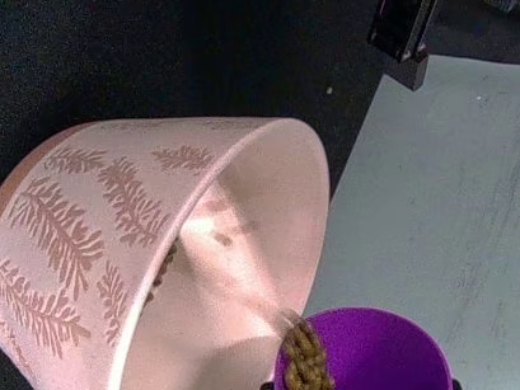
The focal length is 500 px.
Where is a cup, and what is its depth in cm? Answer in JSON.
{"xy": [149, 355], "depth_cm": 21.7}
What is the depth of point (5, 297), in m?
0.147
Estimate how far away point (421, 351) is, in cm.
15.7
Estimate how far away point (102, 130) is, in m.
0.168
